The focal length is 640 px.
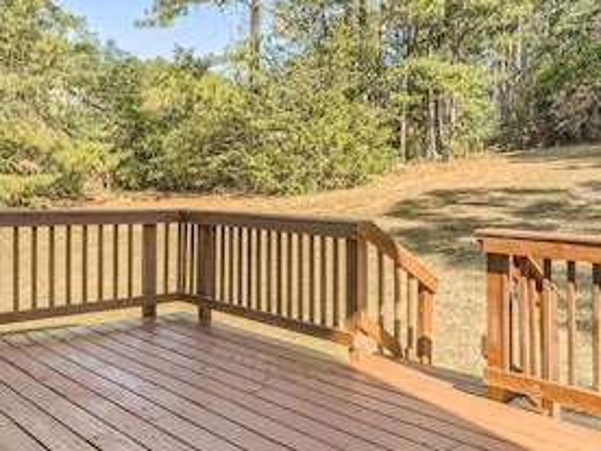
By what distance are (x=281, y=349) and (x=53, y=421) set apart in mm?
1455

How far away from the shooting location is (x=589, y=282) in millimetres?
5653

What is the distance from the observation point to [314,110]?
41.4 feet

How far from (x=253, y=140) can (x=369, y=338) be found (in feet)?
30.9

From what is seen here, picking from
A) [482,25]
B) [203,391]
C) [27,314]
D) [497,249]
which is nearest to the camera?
[497,249]

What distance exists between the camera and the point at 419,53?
50.2 feet

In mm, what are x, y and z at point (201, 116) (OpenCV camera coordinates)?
(-1841, -2208, 13555)

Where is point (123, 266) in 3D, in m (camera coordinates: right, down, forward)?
(-2.24, 0.52, 9.47)

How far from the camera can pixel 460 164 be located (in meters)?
14.1

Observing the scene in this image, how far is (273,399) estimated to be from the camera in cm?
345

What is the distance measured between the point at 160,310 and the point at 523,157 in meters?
10.8

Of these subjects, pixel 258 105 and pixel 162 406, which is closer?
pixel 162 406

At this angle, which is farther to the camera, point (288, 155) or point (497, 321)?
point (288, 155)

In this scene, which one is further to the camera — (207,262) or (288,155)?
(288,155)

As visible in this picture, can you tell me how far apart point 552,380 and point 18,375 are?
2903 millimetres

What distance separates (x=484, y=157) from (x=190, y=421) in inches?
532

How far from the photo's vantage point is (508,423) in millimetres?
2876

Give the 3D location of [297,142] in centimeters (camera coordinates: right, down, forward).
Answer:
(2, -160, 1258)

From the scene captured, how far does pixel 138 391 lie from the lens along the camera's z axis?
12.1ft

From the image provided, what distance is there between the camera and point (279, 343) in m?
4.54

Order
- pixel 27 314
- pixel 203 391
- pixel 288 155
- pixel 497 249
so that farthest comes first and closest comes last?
pixel 288 155 → pixel 27 314 → pixel 203 391 → pixel 497 249

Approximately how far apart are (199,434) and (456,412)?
3.81 ft

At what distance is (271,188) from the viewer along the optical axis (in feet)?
42.1
